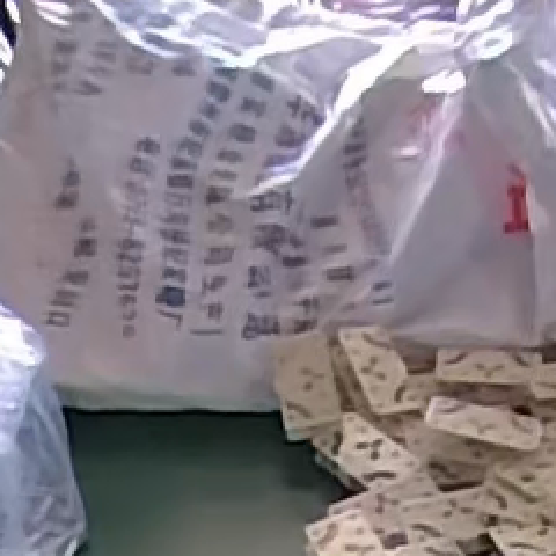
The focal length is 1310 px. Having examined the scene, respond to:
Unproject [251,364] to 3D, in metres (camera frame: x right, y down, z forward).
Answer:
(-0.021, 0.067, 1.008)

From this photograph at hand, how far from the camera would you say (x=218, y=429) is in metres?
1.03

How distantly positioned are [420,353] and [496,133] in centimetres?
19.7

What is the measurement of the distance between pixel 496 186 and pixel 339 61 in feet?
0.91

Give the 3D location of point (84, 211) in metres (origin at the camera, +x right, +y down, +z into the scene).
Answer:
(-0.164, -0.056, 1.117)

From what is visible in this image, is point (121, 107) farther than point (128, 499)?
Yes

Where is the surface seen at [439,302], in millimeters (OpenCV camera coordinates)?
(127, 19, 1031)

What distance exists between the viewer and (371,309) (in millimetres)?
1016

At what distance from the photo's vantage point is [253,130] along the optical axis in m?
1.15

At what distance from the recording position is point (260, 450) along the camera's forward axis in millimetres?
998

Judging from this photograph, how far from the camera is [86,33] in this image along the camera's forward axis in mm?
1196

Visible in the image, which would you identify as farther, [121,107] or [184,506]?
[121,107]

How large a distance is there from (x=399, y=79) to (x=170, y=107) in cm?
23.8

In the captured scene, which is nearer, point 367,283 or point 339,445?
point 339,445

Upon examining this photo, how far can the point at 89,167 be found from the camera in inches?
44.41

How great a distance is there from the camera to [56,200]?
1147mm

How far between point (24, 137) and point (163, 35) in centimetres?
15.6

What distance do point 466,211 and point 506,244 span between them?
62mm

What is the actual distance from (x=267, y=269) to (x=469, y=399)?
19.8 centimetres

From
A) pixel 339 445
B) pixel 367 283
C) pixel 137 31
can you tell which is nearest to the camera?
pixel 339 445

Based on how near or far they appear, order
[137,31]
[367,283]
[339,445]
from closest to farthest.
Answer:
[339,445]
[367,283]
[137,31]

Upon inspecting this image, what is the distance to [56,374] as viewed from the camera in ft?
3.36

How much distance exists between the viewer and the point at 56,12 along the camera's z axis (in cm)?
122.6
